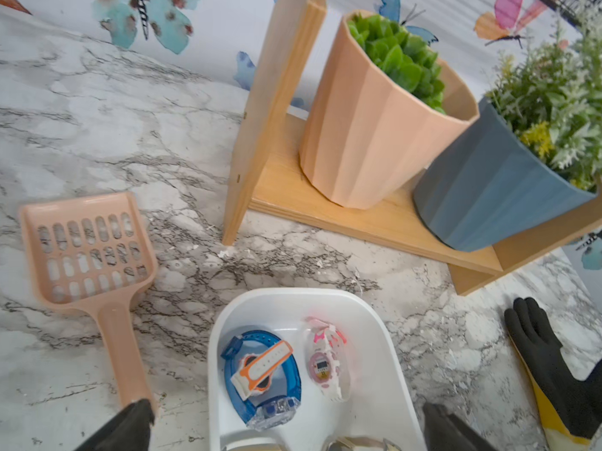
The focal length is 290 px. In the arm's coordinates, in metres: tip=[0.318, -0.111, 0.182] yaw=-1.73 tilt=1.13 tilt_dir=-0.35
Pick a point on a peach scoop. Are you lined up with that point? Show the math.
Peach scoop: pixel (88, 255)
Where the gripper would land, going straight down: (217, 443)
Gap right in the image ~ -0.125 m
Gap up in the image ~ 0.136 m
Image right, in the arm's axes = (cos(yaw), sin(yaw)) = (cos(-1.73), sin(-1.73)) = (-0.159, -0.987)
Image up, in the arm's axes = (-sin(yaw), cos(yaw)) = (0.987, -0.159)
Move = gap right * image right + gap up * image up = -0.125 * (-0.159, -0.987) + 0.136 * (0.987, -0.159) = (0.154, 0.102) m
Goal = tip + move = (0.318, -0.111) + (0.154, 0.102) = (0.472, -0.009) m
Length of the move = sqrt(0.154**2 + 0.102**2) = 0.185 m
Lined up (within 0.02 m)? 0.185 >= 0.02, so no
